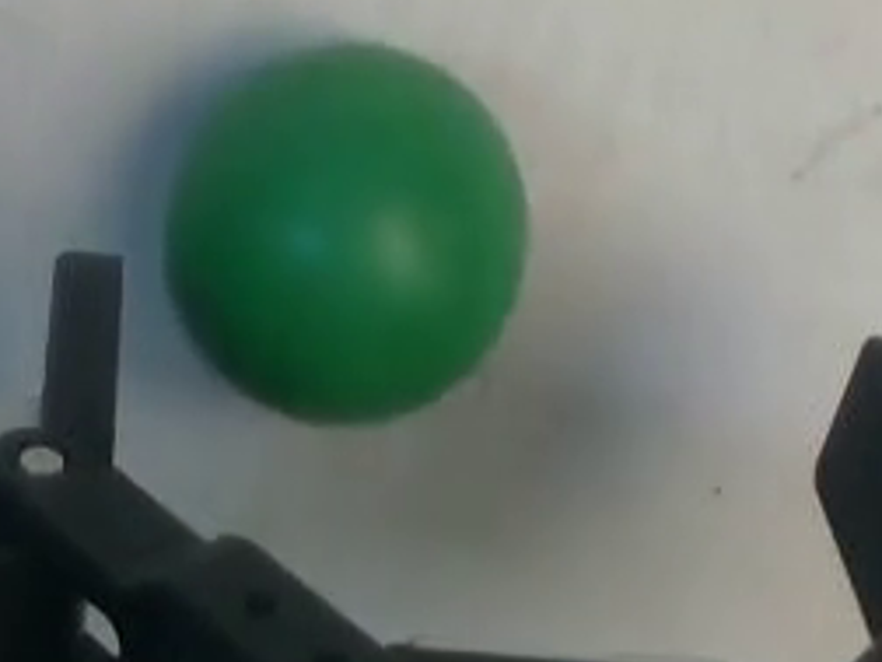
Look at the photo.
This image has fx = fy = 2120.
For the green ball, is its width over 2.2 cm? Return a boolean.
True

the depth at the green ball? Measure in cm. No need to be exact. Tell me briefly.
Maybe 23 cm.

